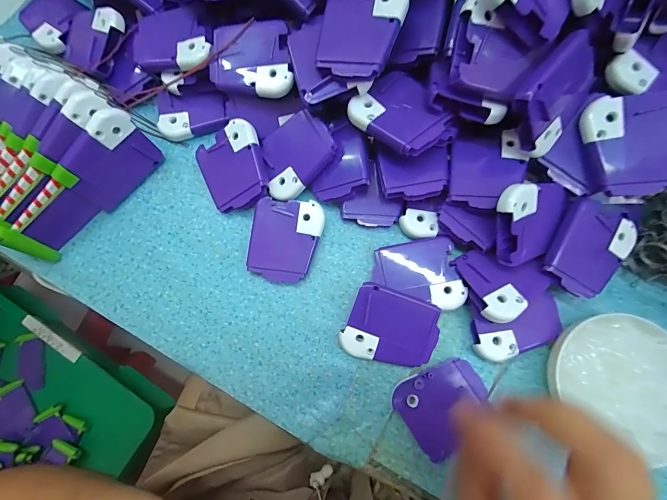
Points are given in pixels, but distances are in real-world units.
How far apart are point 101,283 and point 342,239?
0.188 meters

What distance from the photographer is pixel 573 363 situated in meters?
0.213

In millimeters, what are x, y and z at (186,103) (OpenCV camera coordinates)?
(-121, -120, 269)

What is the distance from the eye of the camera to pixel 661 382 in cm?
21.6

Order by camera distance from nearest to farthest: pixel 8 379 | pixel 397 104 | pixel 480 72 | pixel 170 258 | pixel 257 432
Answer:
pixel 480 72, pixel 397 104, pixel 170 258, pixel 257 432, pixel 8 379

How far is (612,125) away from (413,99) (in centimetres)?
12.5

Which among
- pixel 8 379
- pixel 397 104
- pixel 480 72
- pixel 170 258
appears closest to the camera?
pixel 480 72

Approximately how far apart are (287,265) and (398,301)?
83mm

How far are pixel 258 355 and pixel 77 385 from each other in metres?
0.458

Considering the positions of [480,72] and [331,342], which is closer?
[480,72]

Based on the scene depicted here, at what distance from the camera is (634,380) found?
0.212 m

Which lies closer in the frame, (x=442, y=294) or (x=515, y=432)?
(x=515, y=432)

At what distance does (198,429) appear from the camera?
1.053ft

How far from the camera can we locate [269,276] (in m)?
0.242

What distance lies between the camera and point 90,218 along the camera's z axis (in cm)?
25.4

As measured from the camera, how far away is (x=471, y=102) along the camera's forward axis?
209mm

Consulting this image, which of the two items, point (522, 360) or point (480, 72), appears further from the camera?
point (522, 360)

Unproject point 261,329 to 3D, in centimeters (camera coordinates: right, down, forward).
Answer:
(-5.3, 5.9, 24.2)

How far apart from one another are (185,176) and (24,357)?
509mm

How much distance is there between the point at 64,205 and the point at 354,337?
22.8 cm

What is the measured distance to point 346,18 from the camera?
0.698 ft

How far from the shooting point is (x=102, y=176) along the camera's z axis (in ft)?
0.793

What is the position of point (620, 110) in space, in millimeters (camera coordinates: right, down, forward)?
(180, -87, 205)
